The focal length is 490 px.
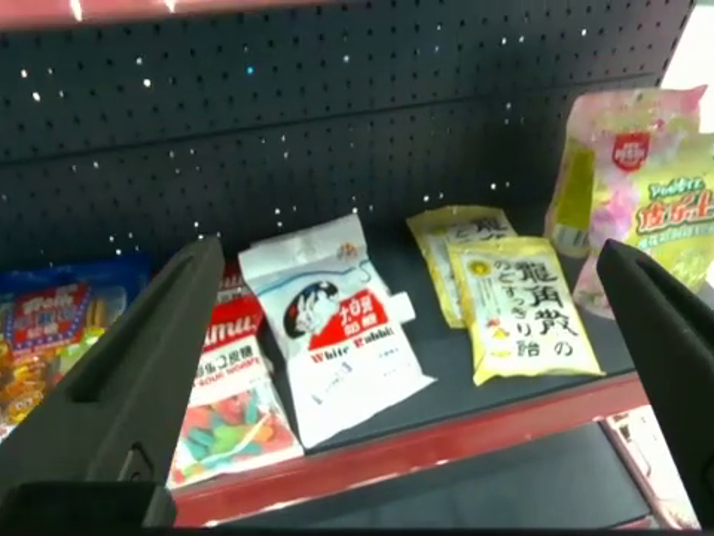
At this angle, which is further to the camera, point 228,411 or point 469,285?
point 469,285

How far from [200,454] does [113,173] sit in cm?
31.0

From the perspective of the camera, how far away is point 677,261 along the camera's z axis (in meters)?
0.50

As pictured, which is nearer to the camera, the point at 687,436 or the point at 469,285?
the point at 687,436

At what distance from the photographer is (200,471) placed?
434mm

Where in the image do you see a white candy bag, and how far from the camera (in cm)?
(335, 328), 49.6 cm

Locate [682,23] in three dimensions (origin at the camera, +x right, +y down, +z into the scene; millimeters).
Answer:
(396, -298, 577)

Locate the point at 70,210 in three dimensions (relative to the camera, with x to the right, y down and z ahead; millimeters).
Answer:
(-316, -63, 550)

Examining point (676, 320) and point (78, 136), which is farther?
point (78, 136)

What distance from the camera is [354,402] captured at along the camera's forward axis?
465 millimetres

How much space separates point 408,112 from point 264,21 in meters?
0.19

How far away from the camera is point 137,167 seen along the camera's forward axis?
0.54 meters

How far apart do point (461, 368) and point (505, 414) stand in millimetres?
62

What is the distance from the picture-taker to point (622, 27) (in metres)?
0.57

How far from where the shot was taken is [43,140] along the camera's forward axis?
49.8 centimetres

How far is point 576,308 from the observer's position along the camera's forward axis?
553 millimetres

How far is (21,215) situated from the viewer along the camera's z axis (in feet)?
1.78

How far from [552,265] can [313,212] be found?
0.995ft
